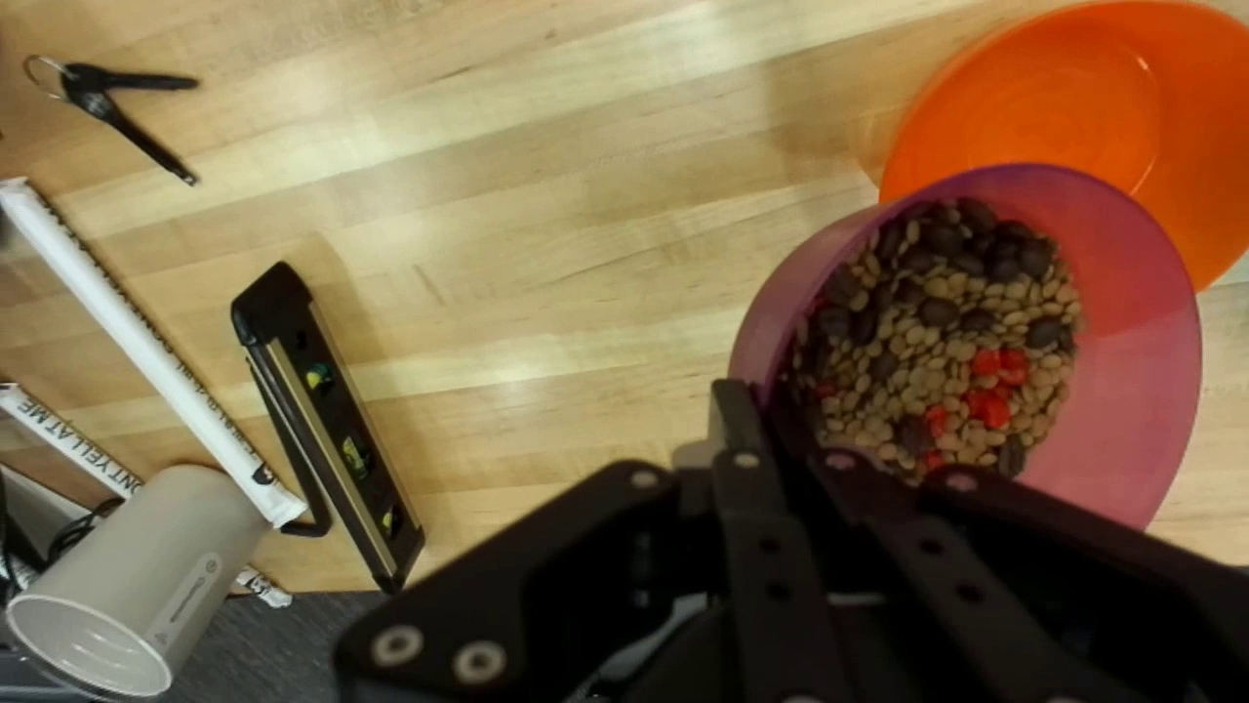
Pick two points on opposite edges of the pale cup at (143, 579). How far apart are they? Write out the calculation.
True size ≈ 9.4 cm
Endpoints: (96, 527), (197, 640)
Apparent size = √((197 − 96)² + (640 − 527)²) = 152 px
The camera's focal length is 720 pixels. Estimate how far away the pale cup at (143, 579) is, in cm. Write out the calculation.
Distance from the camera = focal length × true size ÷ apparent size = 720 × 9.4 ÷ 152 = 44.5 cm
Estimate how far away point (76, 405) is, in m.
0.488
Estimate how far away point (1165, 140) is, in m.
0.253
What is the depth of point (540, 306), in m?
0.362
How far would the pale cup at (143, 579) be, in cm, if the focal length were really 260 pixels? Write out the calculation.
Distance from the camera = focal length × true size ÷ apparent size = 260 × 9.4 ÷ 152 = 16.1 cm
